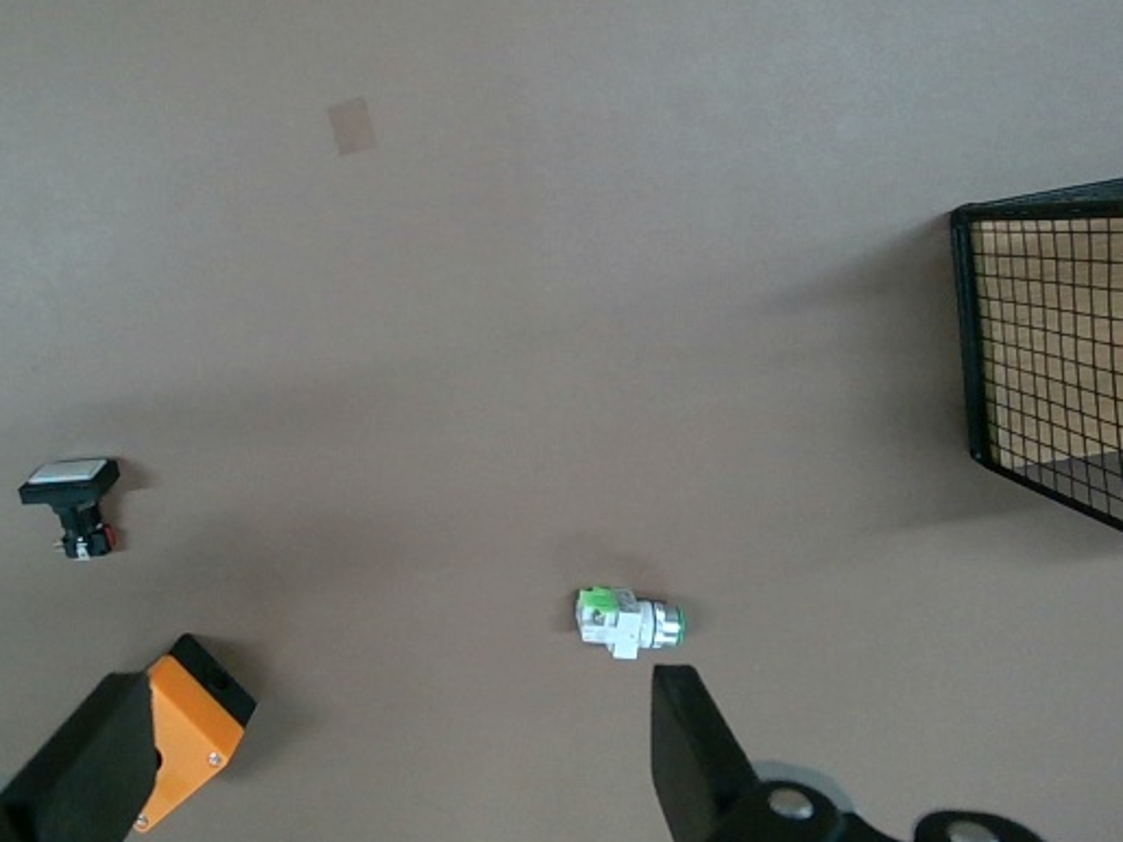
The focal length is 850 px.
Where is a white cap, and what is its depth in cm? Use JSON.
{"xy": [75, 496], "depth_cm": 50.9}
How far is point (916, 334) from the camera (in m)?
0.506
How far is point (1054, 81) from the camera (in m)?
0.478
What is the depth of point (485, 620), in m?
0.548
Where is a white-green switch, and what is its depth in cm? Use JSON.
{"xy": [629, 620], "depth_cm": 50.5}
